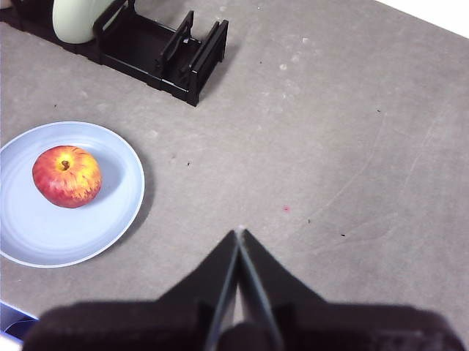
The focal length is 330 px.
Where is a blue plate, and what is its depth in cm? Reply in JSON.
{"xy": [44, 234], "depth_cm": 41.9}
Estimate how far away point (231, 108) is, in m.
0.545
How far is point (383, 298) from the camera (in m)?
0.457
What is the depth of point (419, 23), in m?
0.705
